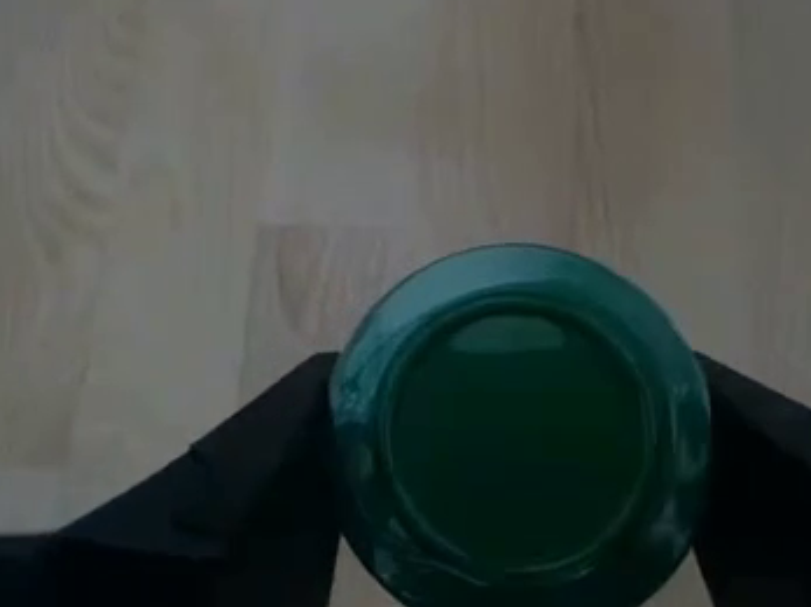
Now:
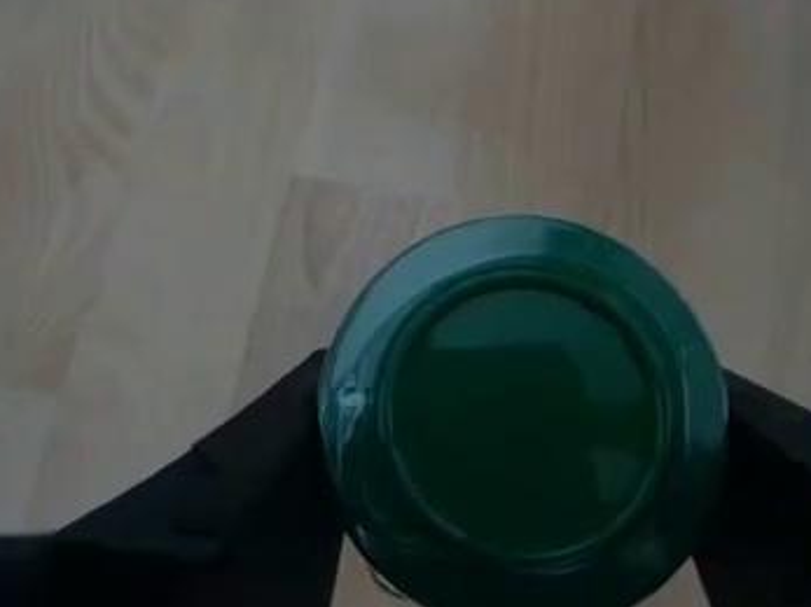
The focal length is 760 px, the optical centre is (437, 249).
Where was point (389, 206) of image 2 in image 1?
[357, 241]
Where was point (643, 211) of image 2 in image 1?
[607, 209]
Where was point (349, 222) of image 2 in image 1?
[320, 262]
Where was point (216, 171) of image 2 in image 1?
[187, 231]
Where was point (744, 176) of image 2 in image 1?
[703, 159]
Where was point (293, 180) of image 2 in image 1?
[261, 229]
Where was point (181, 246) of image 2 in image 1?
[162, 308]
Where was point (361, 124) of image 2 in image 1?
[320, 165]
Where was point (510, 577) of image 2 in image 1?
moved
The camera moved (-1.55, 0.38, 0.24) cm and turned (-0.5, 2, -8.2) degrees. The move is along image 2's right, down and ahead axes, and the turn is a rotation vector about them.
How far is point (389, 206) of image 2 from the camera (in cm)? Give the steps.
Same point in image 1: (357, 241)
Lens distortion: small
Corrected for the turn = (357, 241) rotated by (0.5, -2, 8.2) degrees = (333, 221)
Parallax in x = 333 - 389 = -56 px
Pixels from centre = 333 - 437 = -104 px
Depth = (focal length * move right - pixels from centre * move ahead) / parallax = (760 * (-1.55) - (-104) * 0.24) / (-56) = (-1178 - (-24.96)) / (-56) = -1153.04 / (-56) = 20.6 cm
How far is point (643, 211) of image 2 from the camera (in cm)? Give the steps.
Same point in image 1: (607, 209)
Lens distortion: small
Corrected for the turn = (607, 209) rotated by (0.5, -2, 8.2) degrees = (584, 225)
Parallax in x = 584 - 643 = -59 px
Pixels from centre = 584 - 437 = 147 px
Depth = (focal length * move right - pixels from centre * move ahead) / parallax = (760 * (-1.55) - 147 * 0.24) / (-59) = (-1178 - 35.28) / (-59) = -1213.28 / (-59) = 20.6 cm
